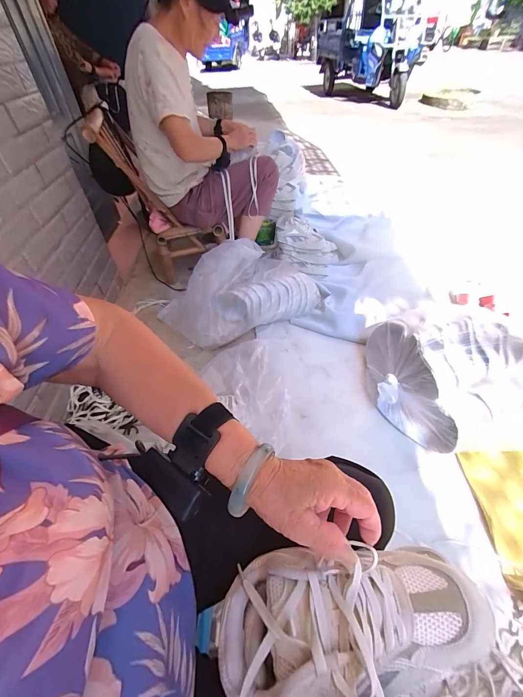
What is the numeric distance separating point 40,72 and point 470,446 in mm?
2033

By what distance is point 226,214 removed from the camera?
3.981 ft

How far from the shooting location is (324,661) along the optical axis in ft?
0.75

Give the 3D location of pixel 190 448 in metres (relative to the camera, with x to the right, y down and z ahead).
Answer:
(-0.062, 0.088, 0.270)

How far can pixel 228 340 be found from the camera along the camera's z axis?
1.07 metres

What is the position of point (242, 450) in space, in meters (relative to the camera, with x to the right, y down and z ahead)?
(-0.016, 0.088, 0.265)

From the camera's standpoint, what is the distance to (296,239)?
130.6cm

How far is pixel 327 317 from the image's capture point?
115.4 centimetres

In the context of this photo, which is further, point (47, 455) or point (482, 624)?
point (482, 624)

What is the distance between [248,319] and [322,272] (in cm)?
46.7

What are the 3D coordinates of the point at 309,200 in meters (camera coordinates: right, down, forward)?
(0.299, -0.928, 1.931)

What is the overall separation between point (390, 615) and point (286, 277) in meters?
0.99

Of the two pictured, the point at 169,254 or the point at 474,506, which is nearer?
the point at 474,506

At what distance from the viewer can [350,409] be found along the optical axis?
917mm

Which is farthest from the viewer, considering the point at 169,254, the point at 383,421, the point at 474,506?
the point at 169,254

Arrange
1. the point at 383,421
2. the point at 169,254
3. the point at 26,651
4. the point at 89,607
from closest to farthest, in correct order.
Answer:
the point at 26,651 → the point at 89,607 → the point at 383,421 → the point at 169,254

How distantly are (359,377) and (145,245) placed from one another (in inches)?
44.28

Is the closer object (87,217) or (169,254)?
(87,217)

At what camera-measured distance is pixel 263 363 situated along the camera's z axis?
85.9cm

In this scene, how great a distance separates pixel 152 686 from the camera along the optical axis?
0.703ft

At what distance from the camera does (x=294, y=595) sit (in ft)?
0.85

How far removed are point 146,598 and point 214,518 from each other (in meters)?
0.19

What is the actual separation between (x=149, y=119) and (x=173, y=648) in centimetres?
124.7
